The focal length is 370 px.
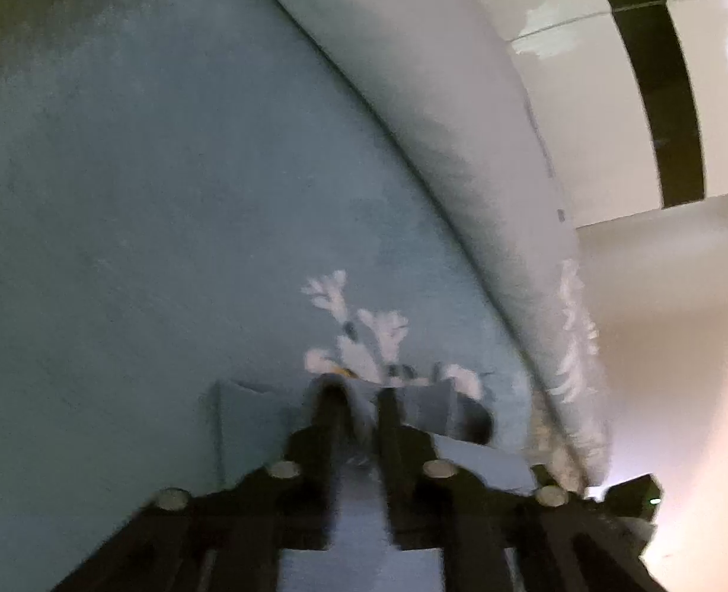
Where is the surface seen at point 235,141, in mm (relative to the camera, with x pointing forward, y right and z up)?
(147, -58, 70)

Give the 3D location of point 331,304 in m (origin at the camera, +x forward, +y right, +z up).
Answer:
(0.181, -0.016, -0.004)

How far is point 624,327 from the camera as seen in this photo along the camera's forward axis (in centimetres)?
223.1

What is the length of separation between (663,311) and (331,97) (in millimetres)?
2966

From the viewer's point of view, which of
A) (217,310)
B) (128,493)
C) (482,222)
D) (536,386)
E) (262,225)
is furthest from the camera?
(536,386)

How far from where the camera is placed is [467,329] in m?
0.304

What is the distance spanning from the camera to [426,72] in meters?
0.224

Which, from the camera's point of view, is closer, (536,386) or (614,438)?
(536,386)

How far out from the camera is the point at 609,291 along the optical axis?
8.198ft

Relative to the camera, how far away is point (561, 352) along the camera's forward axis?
0.433m

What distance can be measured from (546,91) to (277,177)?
150.7cm

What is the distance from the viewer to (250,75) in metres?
0.158

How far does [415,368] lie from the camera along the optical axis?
23.2cm

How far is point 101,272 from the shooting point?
0.311 ft

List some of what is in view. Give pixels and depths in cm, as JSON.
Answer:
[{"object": "patterned teal bed cover", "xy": [112, 241], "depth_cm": 9.9}, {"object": "rolled light-blue floral quilt", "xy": [438, 92], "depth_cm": 23.5}, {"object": "blue garment", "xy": [255, 419], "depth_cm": 13.3}]

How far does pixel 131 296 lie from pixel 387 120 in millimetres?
215

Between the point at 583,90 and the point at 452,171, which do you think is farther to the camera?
the point at 583,90

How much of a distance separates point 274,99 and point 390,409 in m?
0.162
